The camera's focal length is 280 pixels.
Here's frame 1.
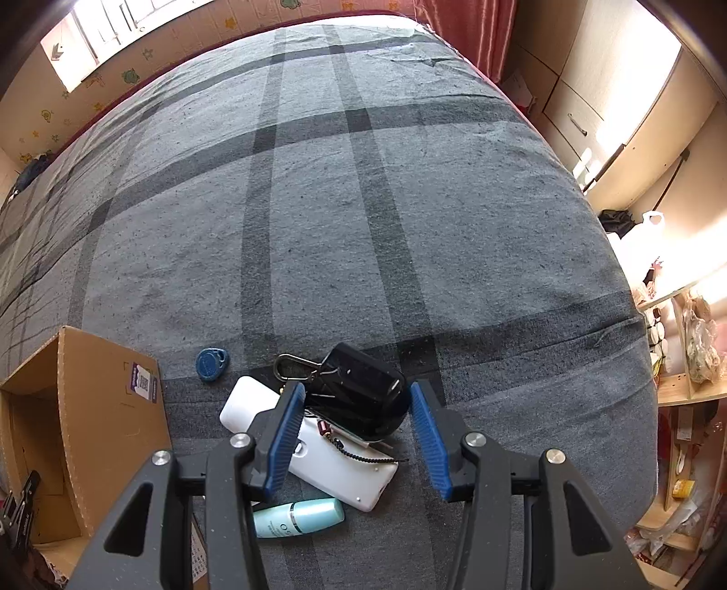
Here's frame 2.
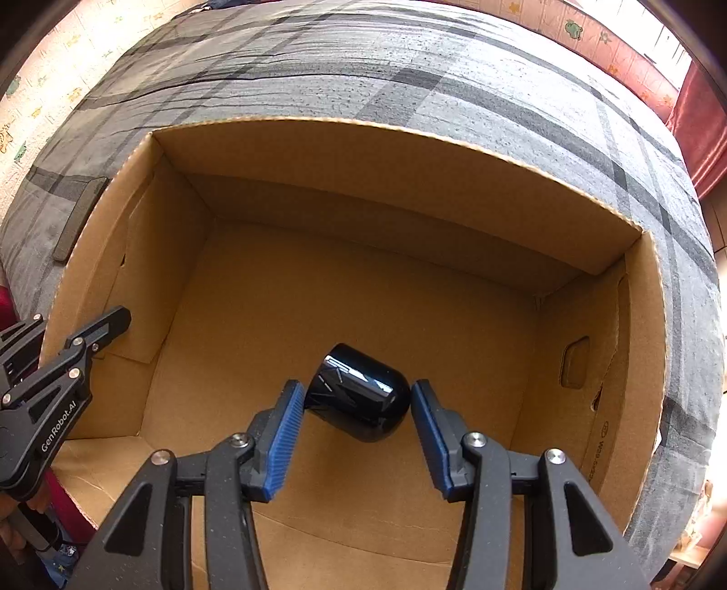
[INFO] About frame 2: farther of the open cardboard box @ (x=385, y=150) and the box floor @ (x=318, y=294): The box floor
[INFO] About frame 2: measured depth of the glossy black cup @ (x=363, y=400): 11.2 centimetres
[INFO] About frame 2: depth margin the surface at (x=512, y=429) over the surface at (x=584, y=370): 4.9 centimetres
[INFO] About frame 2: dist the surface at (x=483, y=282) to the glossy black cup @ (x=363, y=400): 12.9 centimetres
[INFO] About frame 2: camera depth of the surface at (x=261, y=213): 19.2 centimetres
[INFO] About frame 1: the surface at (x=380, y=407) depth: 11.5 centimetres
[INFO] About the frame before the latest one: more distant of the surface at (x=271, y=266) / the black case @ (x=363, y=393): The surface at (x=271, y=266)
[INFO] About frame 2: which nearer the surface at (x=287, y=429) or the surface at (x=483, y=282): The surface at (x=287, y=429)
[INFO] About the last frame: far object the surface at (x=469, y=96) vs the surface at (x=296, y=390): The surface at (x=469, y=96)
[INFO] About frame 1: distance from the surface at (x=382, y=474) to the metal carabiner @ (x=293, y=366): 10.3 centimetres
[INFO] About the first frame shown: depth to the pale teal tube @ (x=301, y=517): 15.5 centimetres
